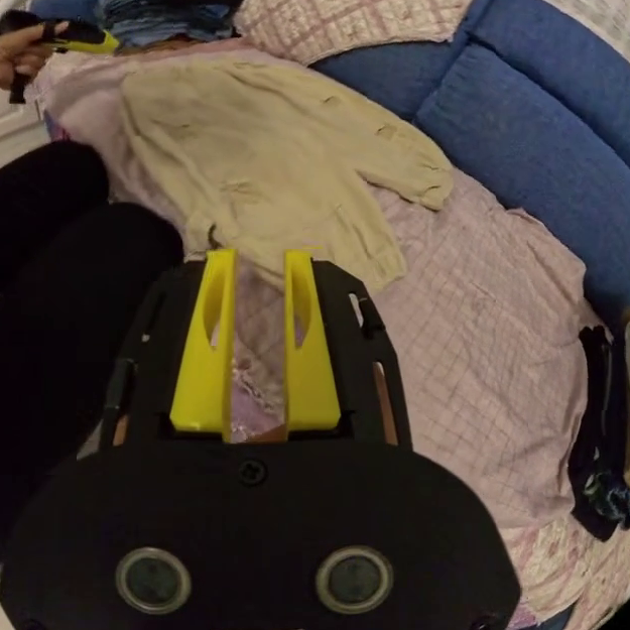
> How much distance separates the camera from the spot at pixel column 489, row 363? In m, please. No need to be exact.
Around 0.40 meters.
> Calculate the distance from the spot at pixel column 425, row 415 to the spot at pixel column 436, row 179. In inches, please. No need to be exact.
Around 21 inches, point to point.
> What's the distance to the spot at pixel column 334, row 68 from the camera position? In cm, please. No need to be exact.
About 70 centimeters.
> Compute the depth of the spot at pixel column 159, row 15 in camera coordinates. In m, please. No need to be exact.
I'd say 0.51 meters.
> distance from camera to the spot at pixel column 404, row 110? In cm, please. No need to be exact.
Estimated at 73 centimeters.
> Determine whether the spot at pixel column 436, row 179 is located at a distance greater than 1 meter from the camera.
No.
